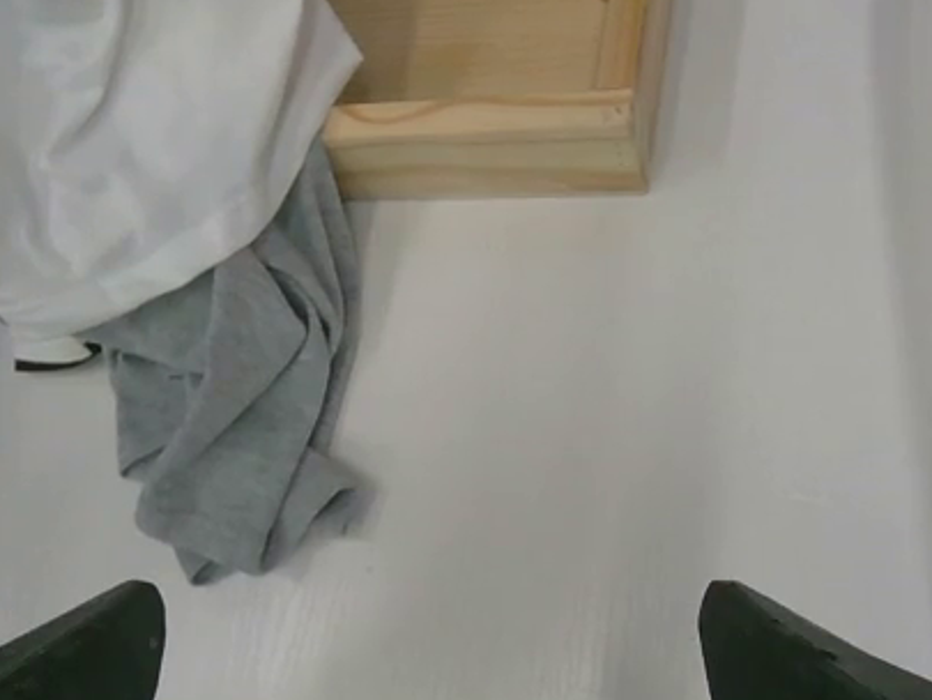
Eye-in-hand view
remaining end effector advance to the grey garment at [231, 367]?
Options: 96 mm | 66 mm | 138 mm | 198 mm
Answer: 198 mm
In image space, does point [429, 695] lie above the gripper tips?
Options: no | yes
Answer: no
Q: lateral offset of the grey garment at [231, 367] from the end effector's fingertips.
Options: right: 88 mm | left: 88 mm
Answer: left: 88 mm
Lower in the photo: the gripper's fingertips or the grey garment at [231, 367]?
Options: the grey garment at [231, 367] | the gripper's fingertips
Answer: the gripper's fingertips
